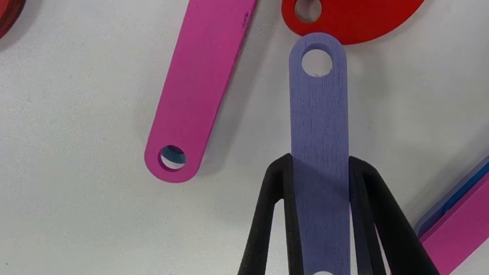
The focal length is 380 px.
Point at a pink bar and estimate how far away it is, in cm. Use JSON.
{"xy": [203, 75], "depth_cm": 12.8}
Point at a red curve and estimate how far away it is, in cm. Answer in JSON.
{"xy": [368, 6], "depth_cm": 13.0}
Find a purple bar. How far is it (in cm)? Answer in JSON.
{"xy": [319, 170], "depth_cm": 12.1}
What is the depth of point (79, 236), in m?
0.152
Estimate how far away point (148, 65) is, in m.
0.136
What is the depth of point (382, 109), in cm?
14.6
